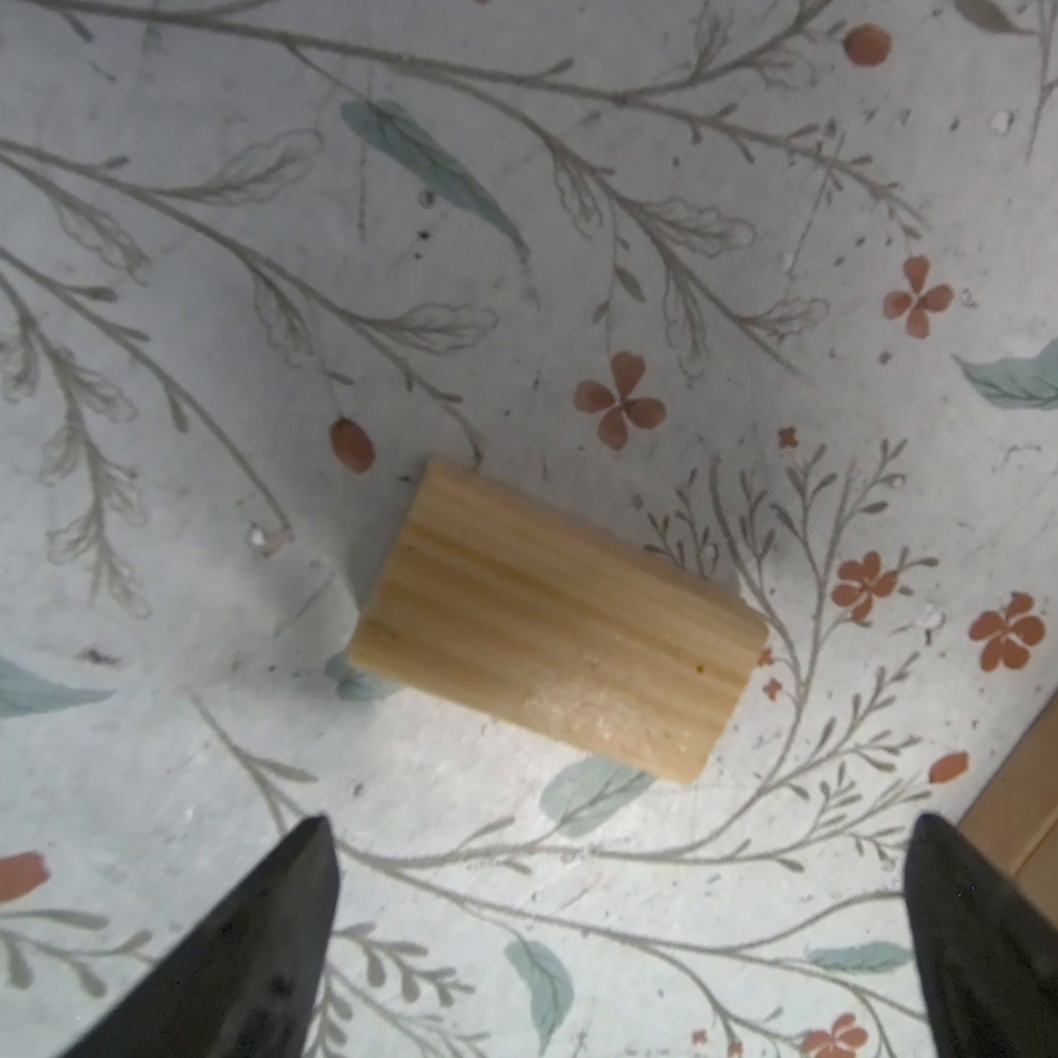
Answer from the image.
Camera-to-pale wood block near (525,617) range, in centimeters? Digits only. 10.4
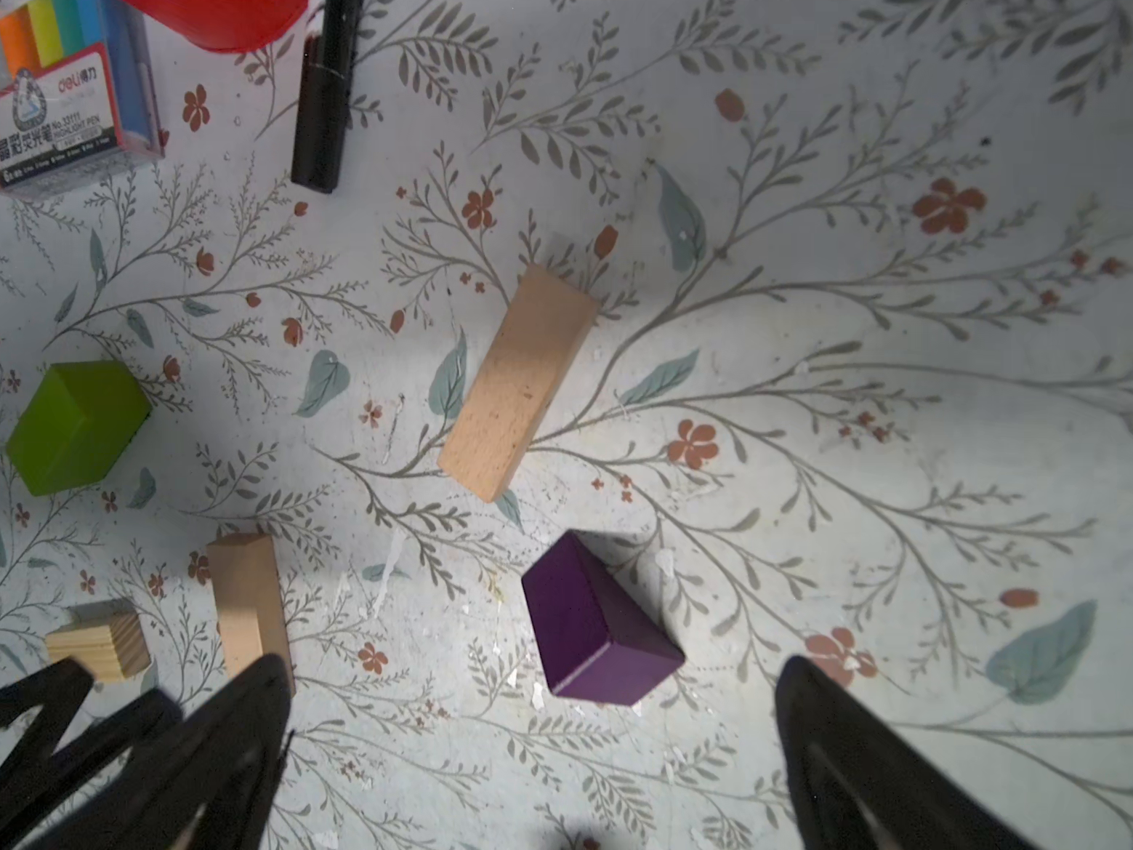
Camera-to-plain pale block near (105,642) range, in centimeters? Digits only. 25.5
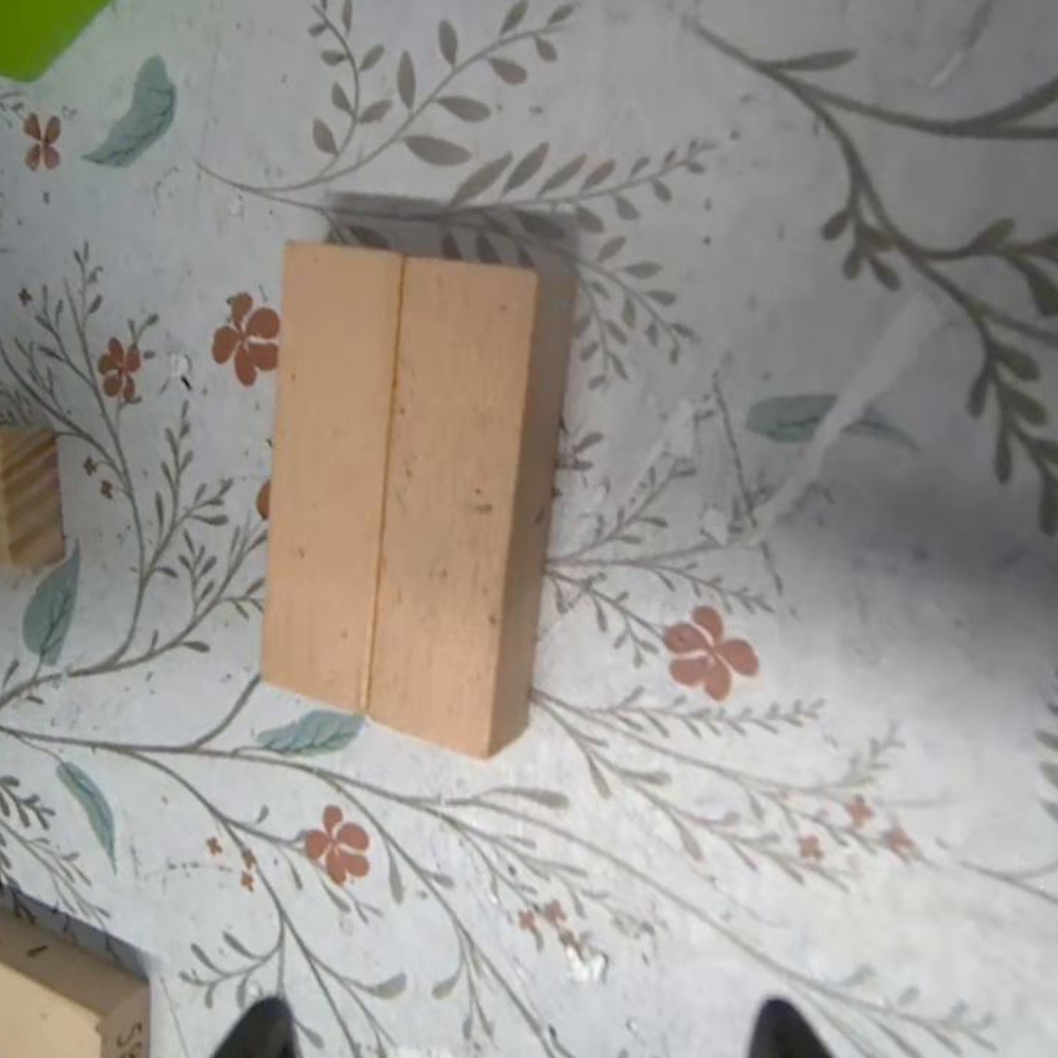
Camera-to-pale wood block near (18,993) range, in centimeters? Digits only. 22.7
